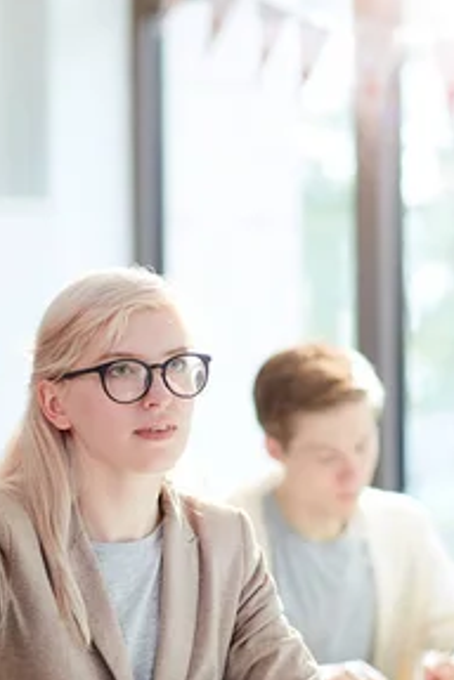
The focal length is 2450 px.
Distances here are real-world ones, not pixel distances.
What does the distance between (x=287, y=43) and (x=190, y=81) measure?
452mm

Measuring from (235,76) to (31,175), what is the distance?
59 centimetres

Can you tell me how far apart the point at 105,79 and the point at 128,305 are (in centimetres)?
314

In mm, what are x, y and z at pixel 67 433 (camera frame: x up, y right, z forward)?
(-118, -202, 3093)

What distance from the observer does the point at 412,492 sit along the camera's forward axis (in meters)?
5.61

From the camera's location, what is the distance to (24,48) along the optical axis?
610 centimetres

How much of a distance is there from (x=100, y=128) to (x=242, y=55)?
40cm

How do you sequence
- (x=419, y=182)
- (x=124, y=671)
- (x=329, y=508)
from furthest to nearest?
(x=419, y=182) > (x=329, y=508) > (x=124, y=671)

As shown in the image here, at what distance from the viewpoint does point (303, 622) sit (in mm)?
4459

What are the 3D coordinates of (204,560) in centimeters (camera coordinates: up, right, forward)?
(-27, -3, 304)

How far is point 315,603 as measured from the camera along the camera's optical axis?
4480 millimetres

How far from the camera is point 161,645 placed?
295 cm

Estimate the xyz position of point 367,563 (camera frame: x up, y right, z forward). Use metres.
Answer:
(-0.42, 0.26, 4.55)

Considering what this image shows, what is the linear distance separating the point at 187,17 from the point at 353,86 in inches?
30.9

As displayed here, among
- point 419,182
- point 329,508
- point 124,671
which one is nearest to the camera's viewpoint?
point 124,671

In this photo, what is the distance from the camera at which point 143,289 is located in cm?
309

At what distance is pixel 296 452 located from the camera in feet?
14.6

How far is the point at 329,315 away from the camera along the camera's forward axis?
5869mm

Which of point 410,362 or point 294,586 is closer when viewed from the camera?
point 294,586

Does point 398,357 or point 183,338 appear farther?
point 398,357

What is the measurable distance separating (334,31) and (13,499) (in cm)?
285

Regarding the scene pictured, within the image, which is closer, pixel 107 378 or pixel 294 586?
pixel 107 378

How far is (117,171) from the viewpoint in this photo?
243 inches
